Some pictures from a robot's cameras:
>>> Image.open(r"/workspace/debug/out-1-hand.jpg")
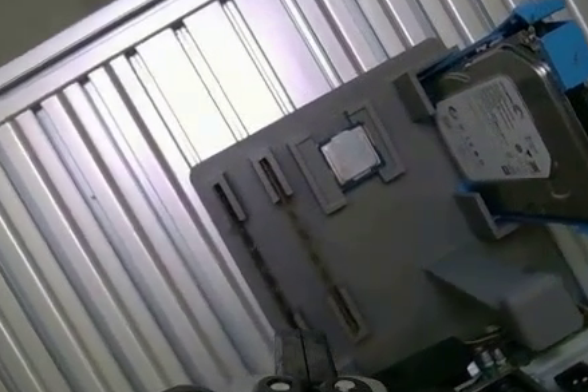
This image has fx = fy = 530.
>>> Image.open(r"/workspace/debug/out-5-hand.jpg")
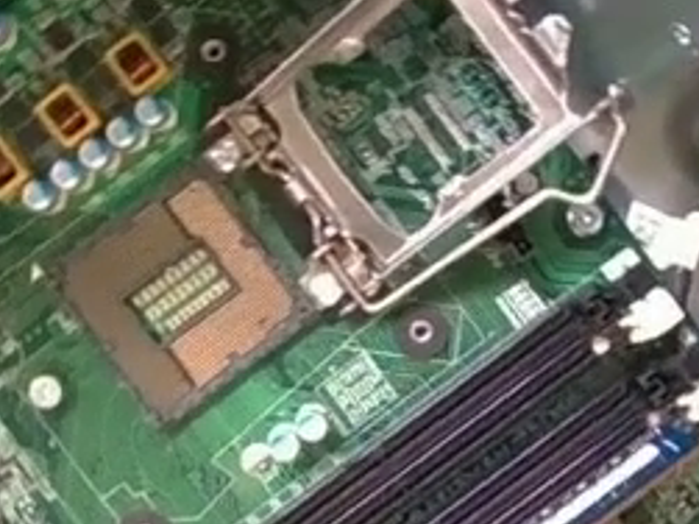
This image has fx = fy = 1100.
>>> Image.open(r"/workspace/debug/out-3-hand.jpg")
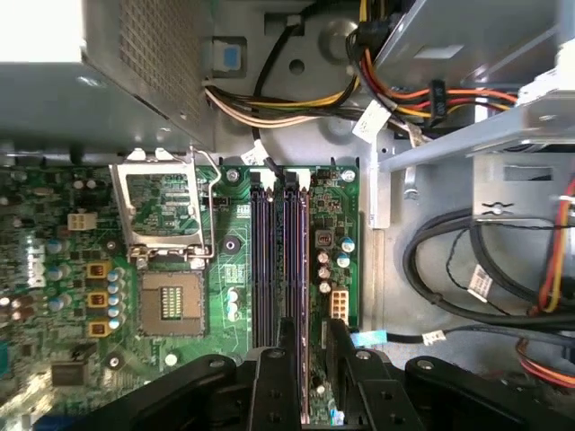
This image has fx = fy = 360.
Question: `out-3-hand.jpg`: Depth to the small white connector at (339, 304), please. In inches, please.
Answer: Estimated at 9 in.

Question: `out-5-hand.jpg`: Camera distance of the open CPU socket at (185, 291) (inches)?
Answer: I'd say 9 in.

